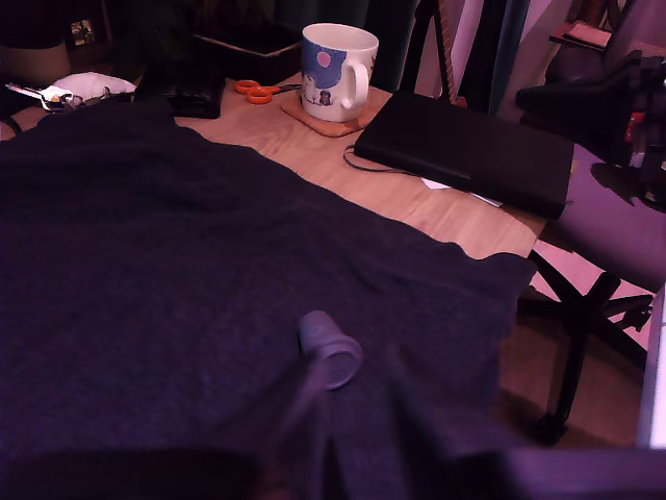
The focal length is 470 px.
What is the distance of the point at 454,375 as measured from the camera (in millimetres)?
279

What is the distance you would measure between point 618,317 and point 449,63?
82.7 cm

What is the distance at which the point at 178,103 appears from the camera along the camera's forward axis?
49.2 cm

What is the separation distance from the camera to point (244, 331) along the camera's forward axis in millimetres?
294

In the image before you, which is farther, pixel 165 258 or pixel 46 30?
pixel 46 30

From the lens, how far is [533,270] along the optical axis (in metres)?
0.352

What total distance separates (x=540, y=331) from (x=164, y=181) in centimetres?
121.2

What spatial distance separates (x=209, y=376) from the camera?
10.54 inches

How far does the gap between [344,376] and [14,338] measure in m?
0.188

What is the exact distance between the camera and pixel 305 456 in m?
0.101

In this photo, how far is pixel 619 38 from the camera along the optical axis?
107.8 centimetres

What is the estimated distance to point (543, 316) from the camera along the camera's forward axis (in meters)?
1.326

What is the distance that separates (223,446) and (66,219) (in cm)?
31.7

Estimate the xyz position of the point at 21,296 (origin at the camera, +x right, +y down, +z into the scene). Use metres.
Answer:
(-0.190, 0.026, 0.286)

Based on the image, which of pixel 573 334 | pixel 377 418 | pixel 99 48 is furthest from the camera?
pixel 573 334

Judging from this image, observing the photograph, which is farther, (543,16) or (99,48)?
(543,16)

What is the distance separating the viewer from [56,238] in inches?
12.71

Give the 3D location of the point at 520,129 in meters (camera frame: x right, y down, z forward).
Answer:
(0.205, -0.138, 0.524)

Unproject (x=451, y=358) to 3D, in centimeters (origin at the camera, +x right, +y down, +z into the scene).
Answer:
(7.1, 6.4, 28.8)

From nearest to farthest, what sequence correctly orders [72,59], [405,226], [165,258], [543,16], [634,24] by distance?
[165,258] < [405,226] < [72,59] < [634,24] < [543,16]

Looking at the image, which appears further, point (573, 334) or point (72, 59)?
point (573, 334)

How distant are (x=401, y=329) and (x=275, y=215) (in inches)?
5.25

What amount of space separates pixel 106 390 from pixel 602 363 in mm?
1254
